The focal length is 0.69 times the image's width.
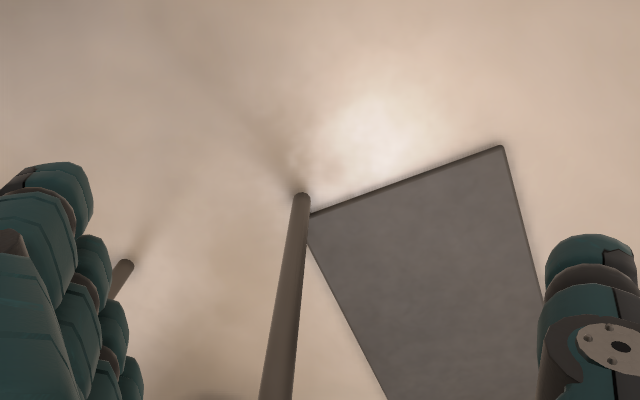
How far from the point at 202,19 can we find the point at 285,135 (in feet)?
0.783

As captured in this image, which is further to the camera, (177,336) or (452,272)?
(177,336)

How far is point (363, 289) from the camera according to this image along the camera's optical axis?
3.148 feet

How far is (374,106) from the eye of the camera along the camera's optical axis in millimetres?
795

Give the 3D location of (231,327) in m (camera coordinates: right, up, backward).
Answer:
(-0.208, -0.299, -1.043)

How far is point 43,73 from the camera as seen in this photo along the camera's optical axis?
2.569ft

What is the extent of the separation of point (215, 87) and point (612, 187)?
0.770m

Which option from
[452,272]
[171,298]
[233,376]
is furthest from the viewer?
[233,376]

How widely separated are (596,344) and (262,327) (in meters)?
0.992

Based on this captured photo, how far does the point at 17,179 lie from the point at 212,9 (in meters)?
0.672

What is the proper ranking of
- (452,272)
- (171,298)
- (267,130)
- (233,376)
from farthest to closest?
(233,376)
(171,298)
(452,272)
(267,130)

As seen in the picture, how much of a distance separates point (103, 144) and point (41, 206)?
31.91 inches

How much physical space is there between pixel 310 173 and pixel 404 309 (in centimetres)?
37.8

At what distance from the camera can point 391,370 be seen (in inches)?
42.05

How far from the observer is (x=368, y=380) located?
111.1 centimetres

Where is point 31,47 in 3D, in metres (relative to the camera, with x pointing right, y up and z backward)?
(-0.495, 0.262, -0.763)

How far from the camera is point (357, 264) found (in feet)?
3.051

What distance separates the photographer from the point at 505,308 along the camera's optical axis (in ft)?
3.192

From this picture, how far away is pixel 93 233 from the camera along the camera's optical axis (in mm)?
933

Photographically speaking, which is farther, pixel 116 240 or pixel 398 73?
pixel 116 240

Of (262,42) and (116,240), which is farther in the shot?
(116,240)

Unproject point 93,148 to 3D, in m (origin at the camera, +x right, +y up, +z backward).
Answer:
(-0.431, 0.098, -0.846)

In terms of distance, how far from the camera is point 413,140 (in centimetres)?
82.2
